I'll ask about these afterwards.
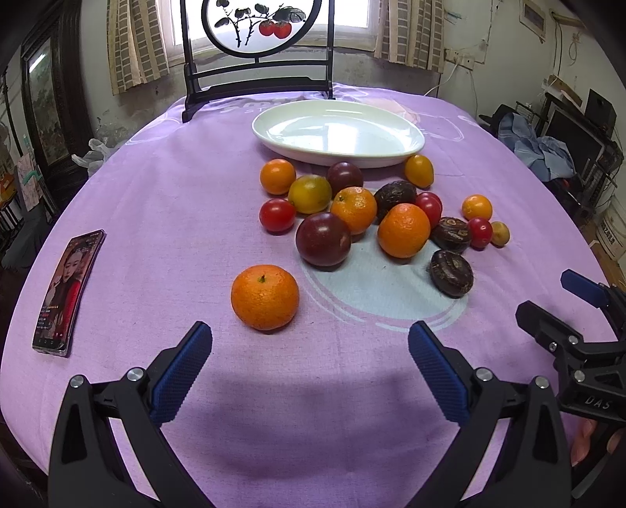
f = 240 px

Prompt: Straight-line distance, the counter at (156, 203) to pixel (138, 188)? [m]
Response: Looks like 0.066 m.

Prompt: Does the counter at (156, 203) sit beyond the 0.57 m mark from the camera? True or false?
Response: False.

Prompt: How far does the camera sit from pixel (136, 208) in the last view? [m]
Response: 0.236 m, roughly.

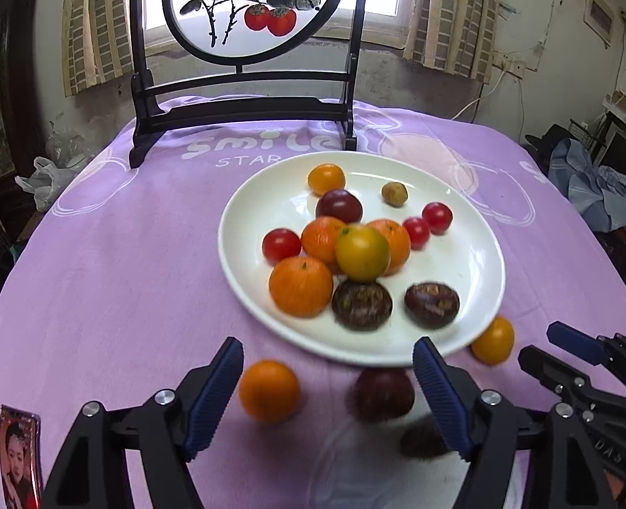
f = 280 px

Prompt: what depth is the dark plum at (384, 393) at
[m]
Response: Maybe 0.140 m.

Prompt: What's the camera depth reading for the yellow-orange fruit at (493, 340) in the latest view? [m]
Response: It's about 0.165 m away.

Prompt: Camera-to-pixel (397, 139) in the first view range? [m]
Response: 0.340 m from the camera.

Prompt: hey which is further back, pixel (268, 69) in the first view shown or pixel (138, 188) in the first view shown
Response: Pixel (268, 69) in the first view shown lies farther out.

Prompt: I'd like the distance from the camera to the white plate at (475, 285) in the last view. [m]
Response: I'd say 0.219 m.

